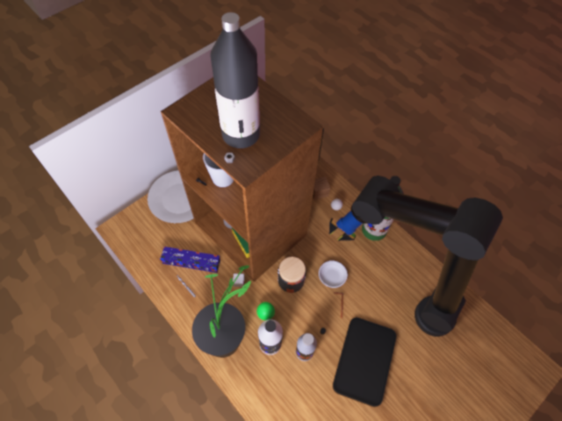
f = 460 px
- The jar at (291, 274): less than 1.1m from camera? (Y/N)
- N.
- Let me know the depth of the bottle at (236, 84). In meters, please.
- 0.87m.
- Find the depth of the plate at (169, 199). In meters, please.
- 1.62m.
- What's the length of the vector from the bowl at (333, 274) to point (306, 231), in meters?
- 0.17m.
